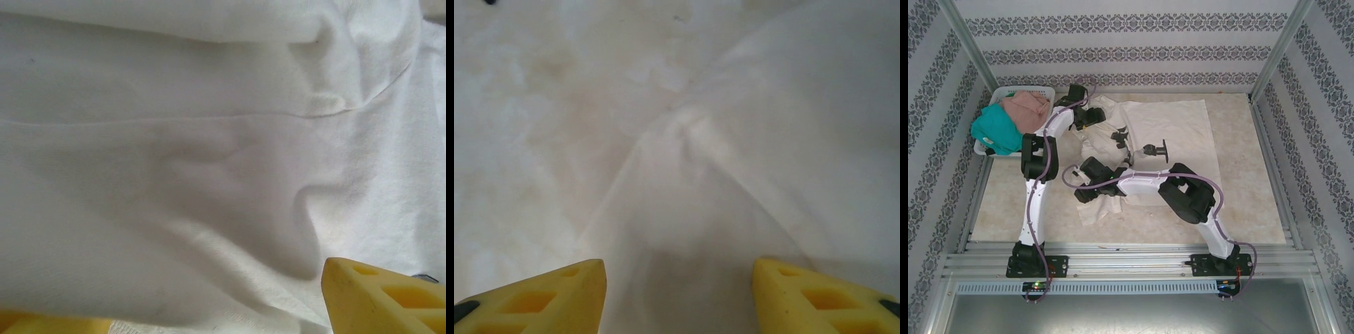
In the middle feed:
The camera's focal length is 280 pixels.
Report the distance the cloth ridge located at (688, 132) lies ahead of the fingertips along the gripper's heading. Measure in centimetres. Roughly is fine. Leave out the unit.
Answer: 4
